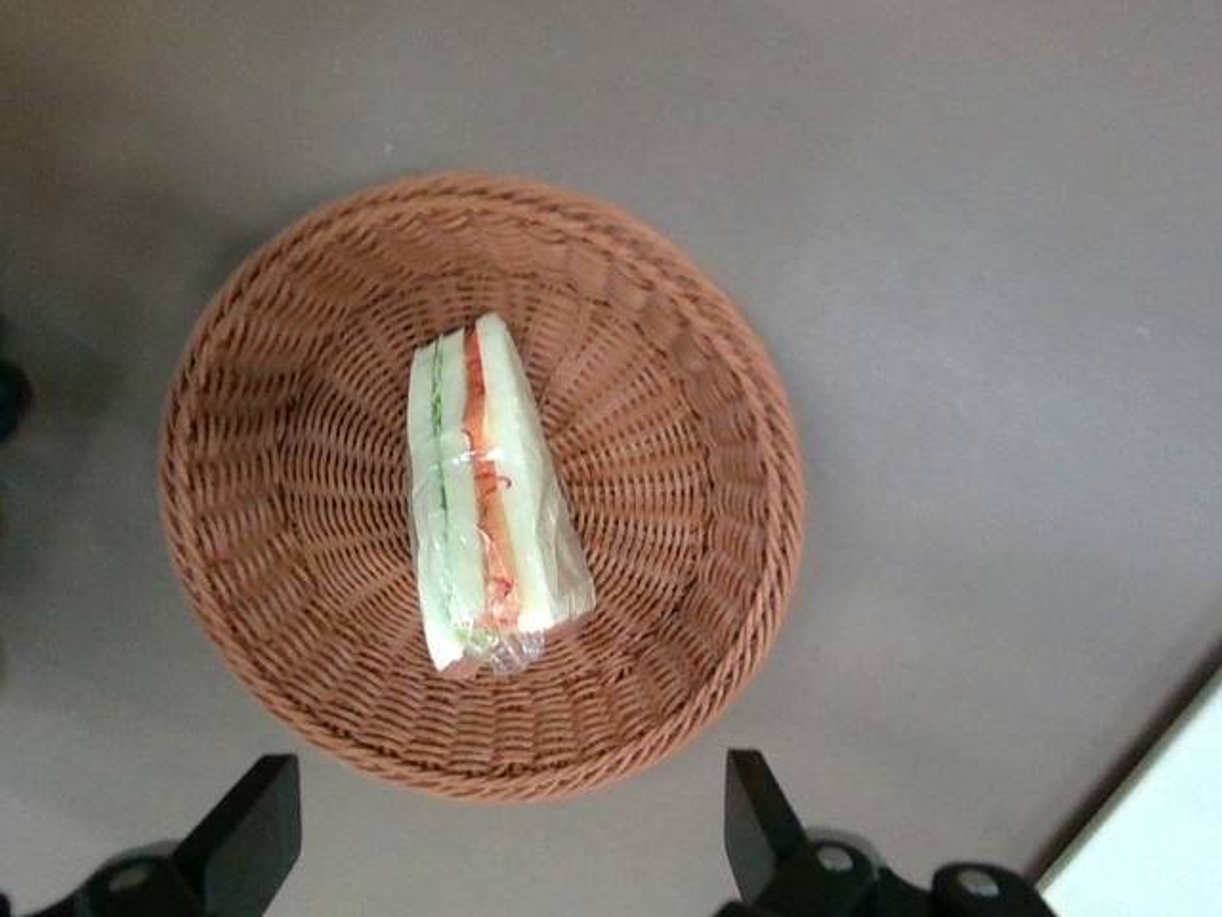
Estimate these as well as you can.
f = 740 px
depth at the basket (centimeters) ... 35.9
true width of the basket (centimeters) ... 28.8
